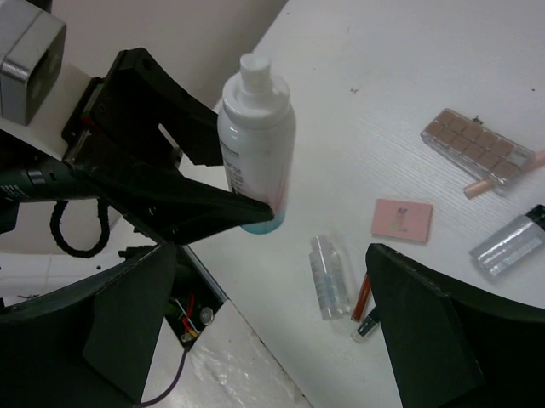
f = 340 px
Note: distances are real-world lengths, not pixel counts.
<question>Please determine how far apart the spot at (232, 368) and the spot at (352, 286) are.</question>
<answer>~23.8 centimeters.</answer>
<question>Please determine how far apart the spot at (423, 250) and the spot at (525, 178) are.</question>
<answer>~14.5 centimeters.</answer>
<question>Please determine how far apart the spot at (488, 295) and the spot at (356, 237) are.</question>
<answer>~40.8 centimeters.</answer>
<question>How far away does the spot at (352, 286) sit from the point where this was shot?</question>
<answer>~47.0 centimeters.</answer>
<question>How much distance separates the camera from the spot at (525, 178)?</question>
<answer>~39.5 centimeters.</answer>
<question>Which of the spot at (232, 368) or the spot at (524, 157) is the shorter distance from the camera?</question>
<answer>The spot at (524, 157).</answer>
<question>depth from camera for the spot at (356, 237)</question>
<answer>~48.7 centimeters.</answer>
